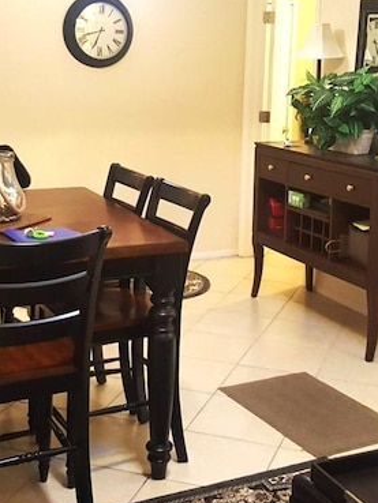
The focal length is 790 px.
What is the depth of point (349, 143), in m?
4.242
